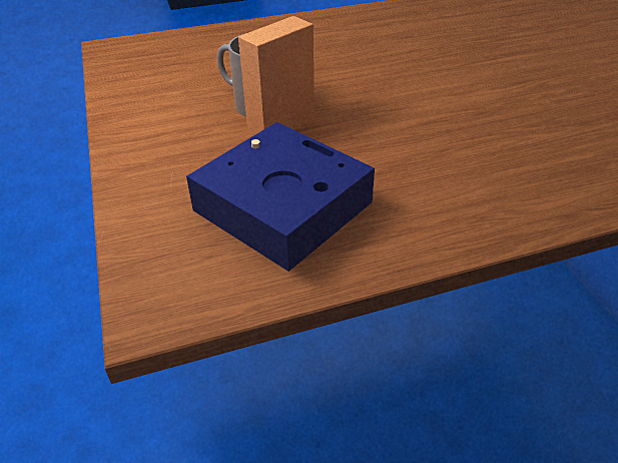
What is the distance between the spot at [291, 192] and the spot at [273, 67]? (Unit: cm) 19.9
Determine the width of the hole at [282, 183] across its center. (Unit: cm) 4.7
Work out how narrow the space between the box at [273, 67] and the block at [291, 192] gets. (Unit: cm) 3.2
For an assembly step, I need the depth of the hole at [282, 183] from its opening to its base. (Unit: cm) 0.6
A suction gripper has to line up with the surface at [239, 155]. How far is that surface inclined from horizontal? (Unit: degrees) 0
